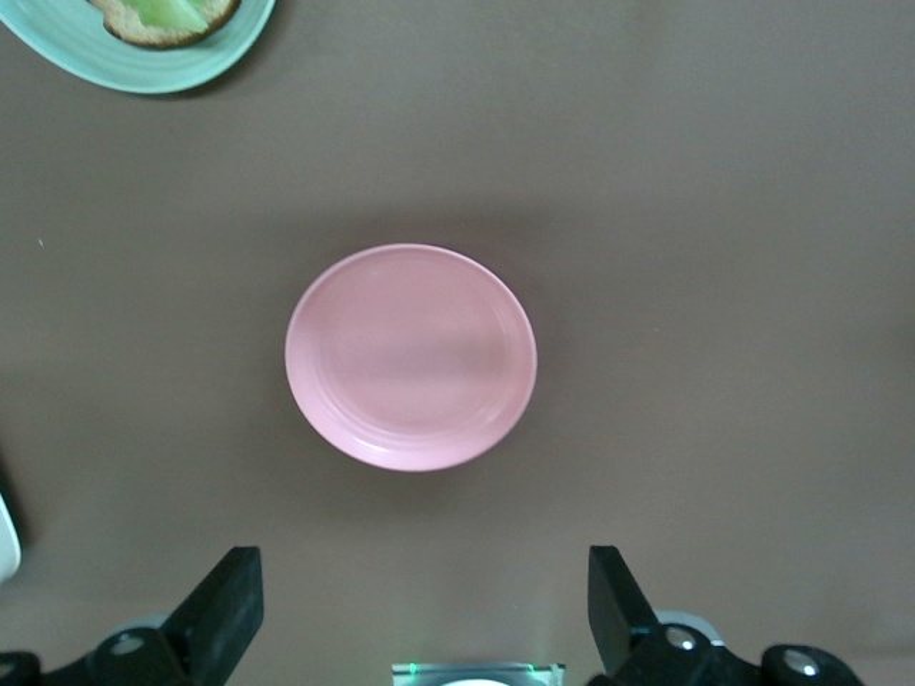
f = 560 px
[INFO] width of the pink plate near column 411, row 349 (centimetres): 19.8
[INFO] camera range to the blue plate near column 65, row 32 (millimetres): 351
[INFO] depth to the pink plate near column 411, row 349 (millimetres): 460
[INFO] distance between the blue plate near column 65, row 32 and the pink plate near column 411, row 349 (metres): 0.312
